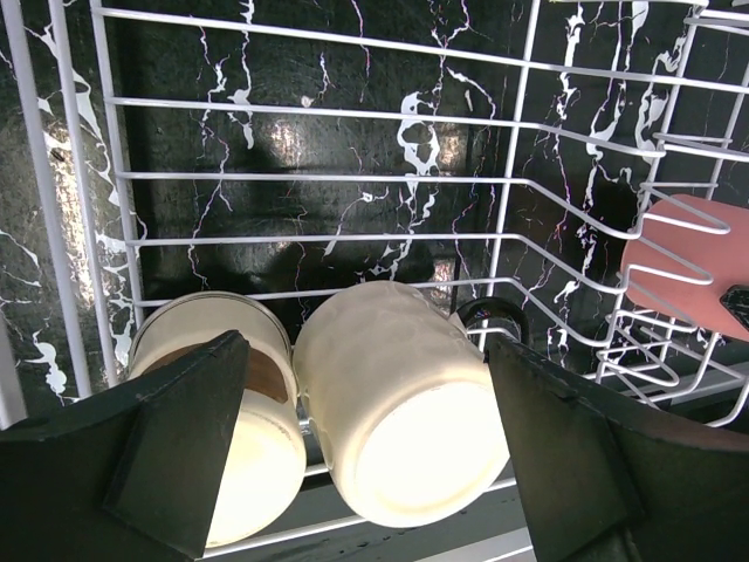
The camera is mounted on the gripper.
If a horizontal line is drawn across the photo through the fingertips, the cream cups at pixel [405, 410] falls below it.
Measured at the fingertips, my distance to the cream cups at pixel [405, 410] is 3.4 centimetres.
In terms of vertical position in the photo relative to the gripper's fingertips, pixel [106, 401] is further down.
